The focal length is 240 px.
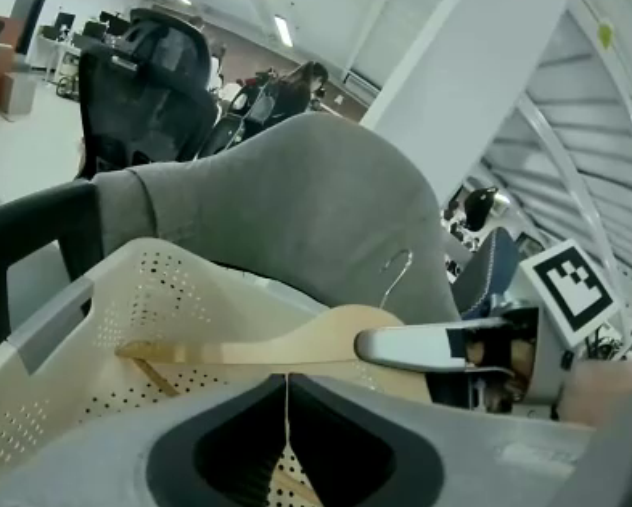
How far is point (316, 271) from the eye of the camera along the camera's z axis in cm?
37.7

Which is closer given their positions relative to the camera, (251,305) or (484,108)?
(251,305)

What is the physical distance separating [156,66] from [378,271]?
689mm

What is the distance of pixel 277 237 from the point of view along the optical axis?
34.2 cm

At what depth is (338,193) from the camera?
350 millimetres

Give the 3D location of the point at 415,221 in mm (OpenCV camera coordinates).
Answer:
(152, -49, 360)

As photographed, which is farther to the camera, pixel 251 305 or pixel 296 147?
pixel 296 147

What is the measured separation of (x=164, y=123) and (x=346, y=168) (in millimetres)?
539

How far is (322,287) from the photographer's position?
0.386m

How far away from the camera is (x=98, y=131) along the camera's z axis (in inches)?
22.30

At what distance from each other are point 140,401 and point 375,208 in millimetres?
387

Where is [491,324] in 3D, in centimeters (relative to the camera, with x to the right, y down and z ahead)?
(11.6, 4.6, 14.1)

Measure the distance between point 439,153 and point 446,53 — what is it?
0.194 meters

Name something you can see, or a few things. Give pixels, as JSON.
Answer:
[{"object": "basket", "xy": [39, 396]}]

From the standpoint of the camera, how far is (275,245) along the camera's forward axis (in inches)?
13.64

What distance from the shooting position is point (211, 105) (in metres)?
0.509

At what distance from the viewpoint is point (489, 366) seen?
0.140m

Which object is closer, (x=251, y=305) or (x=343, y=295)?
(x=251, y=305)
